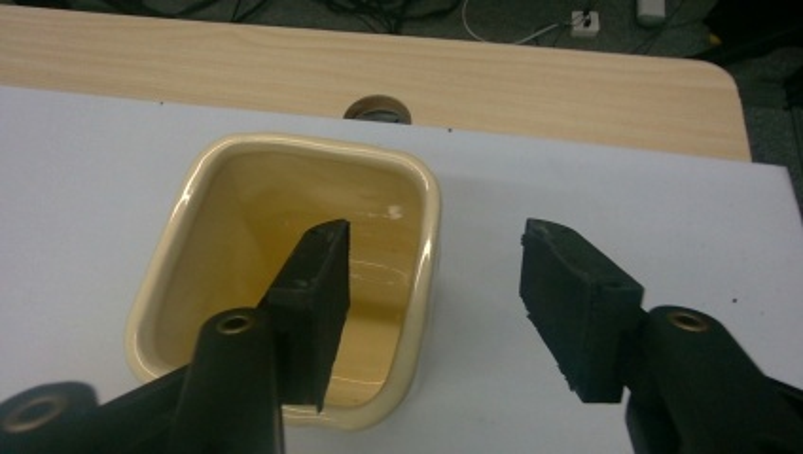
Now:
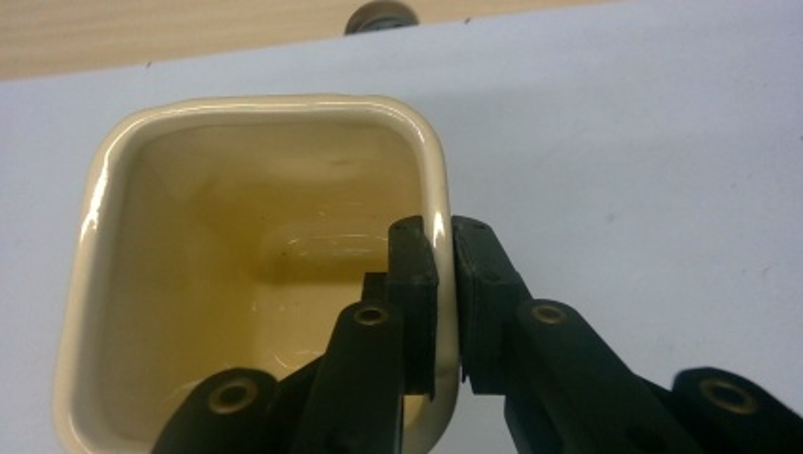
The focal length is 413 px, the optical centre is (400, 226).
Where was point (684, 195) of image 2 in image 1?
hidden
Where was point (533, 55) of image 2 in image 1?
[508, 170]
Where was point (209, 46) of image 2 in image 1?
[219, 102]
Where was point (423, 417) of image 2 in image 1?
on the gripper
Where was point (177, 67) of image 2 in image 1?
[181, 115]
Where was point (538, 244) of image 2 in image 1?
[482, 354]
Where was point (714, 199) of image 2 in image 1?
hidden
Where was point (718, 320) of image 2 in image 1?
out of view
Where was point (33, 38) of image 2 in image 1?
[65, 66]
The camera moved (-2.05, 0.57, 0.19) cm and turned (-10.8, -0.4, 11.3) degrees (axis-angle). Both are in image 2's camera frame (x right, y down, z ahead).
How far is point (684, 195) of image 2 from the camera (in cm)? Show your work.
Same point in image 1: hidden, so can't triangulate
Depth by eye ≈ 20.5 cm
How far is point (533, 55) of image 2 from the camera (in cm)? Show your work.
Same point in image 1: (508, 170)
Lens distortion: small
Corrected for the turn = (508, 170) rotated by (10.8, 0.4, -11.3) degrees = (495, 66)
Disparity in x = 495 − 533 = -38 px
Pixels from centre = 495 − 400 = 95 px
Depth = (focal length × move right − pixels from centre × move ahead) / disparity = (413 × (-2.05) − 95 × 0.19) / (-38) = (-846.65 − 18.05) / (-38) = -864.7 / (-38) = 22.8 cm
